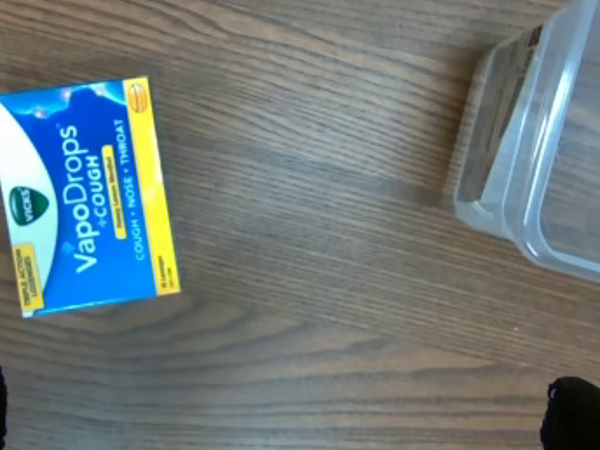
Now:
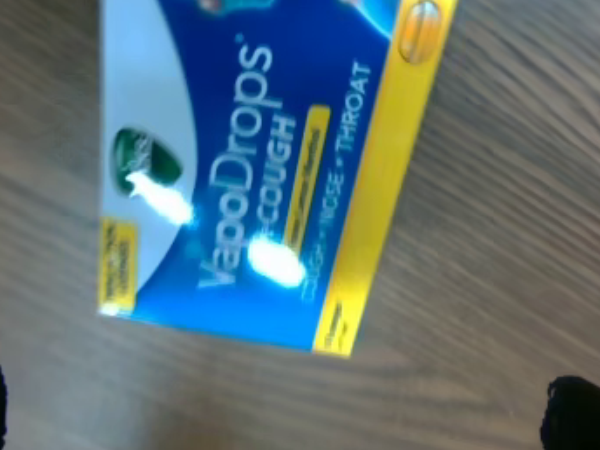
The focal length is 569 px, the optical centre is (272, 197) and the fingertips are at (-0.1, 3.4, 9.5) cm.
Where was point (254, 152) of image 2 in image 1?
[82, 178]
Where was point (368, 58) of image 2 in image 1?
[120, 116]
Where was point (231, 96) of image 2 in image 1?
[62, 154]
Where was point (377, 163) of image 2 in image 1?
[144, 163]
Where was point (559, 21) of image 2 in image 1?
[216, 86]
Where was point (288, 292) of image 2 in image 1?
[127, 256]
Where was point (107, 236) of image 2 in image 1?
[17, 256]
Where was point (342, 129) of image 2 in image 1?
[121, 153]
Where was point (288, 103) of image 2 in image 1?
[91, 149]
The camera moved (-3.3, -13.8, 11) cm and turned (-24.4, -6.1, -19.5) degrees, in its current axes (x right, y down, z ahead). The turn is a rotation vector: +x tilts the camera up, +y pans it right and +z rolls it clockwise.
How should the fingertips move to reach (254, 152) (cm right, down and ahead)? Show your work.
Same point in image 1: (82, 178)
Lens distortion: small
Corrected for the turn = (82, 178) rotated by (24.4, 6.1, 19.5) degrees = (189, -138)
Disparity in y = -138 - 152 = -290 px
Pixels from centre = -138 - 197 = -335 px
Depth = (focal length × move down - pixels from centre × move ahead) / disparity = (569 × (-13.8) - (-335) × 11) / (-290) = (-7852.2 - (-3685)) / (-290) = -4167.2 / (-290) = 14.4 cm
Right of the camera = (x - centre x) × depth / focal length = (254 - 272) × 14.4 / 569 = -0.5 cm
Down from the camera = (y - centre y) × depth / focal length = (152 - 197) × 14.4 / 569 = -1.1 cm
Offset = (right, down, depth) - fingertips = (-0.5, -1.1, 14.4) - (-0.1, 3.4, 9.5) = (-0.4, -4.5, 4.9) cm
Between the fingers? no
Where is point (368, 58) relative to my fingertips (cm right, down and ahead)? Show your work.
Same point in image 1: (120, 116)
Lens distortion: small
Corrected for the turn = (120, 116) rotated by (24.4, 6.1, 19.5) degrees = (248, -203)
Disparity in y = -203 - 58 = -261 px
Pixels from centre = -203 - 197 = -400 px
Depth = (focal length × move down - pixels from centre × move ahead) / disparity = (569 × (-13.8) - (-400) × 11) / (-261) = (-7852.2 - (-4400)) / (-261) = -3452.2 / (-261) = 13.2 cm
Right of the camera = (x - centre x) × depth / focal length = (368 - 272) × 13.2 / 569 = 2.2 cm
Down from the camera = (y - centre y) × depth / focal length = (58 - 197) × 13.2 / 569 = -3.2 cm
Offset = (right, down, depth) - fingertips = (2.2, -3.2, 13.2) - (-0.1, 3.4, 9.5) = (2.3, -6.6, 3.7) cm
Between the fingers? no
